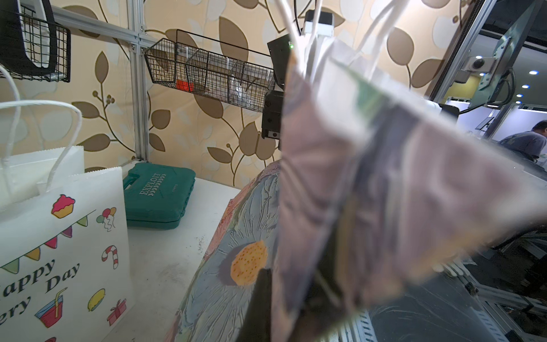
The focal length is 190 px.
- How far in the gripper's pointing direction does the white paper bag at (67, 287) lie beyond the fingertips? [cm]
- About 8.0 cm.
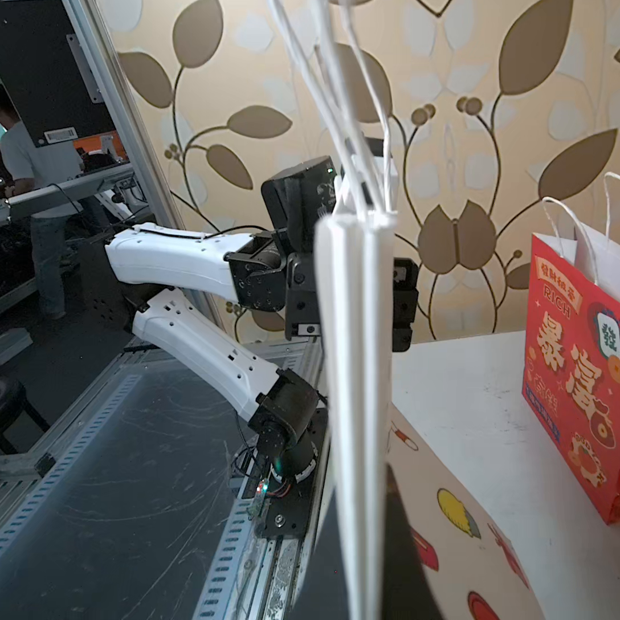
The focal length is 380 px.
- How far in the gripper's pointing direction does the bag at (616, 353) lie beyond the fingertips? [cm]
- About 24.7 cm.
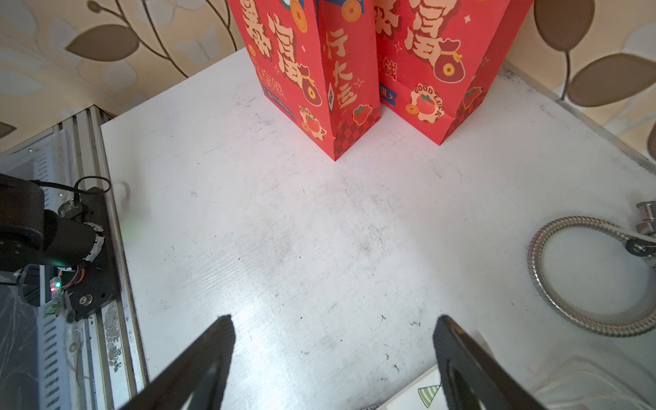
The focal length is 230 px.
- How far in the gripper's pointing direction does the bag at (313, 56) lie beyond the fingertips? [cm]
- About 21.8 cm.
